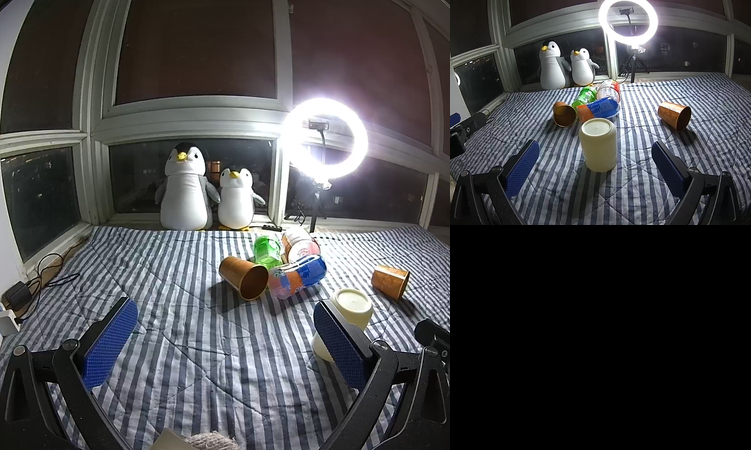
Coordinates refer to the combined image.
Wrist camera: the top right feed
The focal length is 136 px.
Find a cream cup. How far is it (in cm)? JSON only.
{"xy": [598, 145], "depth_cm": 22.7}
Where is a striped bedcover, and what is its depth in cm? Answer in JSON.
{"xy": [637, 191], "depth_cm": 20.2}
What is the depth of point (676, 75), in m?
0.71
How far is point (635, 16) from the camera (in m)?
0.56
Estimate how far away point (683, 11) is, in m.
0.49
